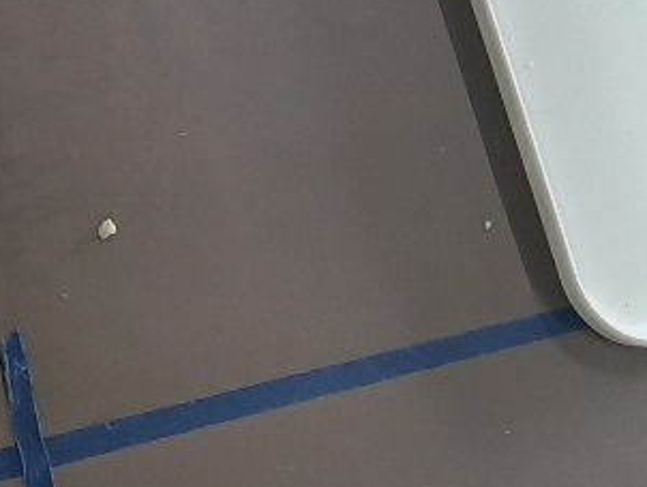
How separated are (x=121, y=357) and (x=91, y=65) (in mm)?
101

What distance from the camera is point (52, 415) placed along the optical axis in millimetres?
307

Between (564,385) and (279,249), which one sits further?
(564,385)

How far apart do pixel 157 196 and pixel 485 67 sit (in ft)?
0.481

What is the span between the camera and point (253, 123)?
0.360 metres

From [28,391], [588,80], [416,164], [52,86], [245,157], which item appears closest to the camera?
[28,391]

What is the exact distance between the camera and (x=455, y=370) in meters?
0.369

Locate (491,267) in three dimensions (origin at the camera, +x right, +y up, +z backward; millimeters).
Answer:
(63, -9, -385)

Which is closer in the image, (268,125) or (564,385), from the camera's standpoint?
(268,125)

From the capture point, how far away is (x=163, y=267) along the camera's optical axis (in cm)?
33.3

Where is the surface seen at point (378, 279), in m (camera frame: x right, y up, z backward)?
(0.020, -0.013, -0.365)

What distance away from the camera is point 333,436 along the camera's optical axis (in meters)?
0.344

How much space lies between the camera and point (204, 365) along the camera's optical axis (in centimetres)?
33.1

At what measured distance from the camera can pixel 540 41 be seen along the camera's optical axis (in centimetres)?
41.9

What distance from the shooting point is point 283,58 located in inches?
14.59

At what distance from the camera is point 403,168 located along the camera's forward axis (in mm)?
380

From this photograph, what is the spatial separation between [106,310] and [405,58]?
0.506 ft

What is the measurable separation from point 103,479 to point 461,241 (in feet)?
0.527

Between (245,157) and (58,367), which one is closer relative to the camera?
(58,367)

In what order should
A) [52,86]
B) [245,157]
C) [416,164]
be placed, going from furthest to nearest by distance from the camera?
1. [416,164]
2. [245,157]
3. [52,86]

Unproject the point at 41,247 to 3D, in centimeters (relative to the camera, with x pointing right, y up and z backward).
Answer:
(-9.2, -0.1, -31.8)
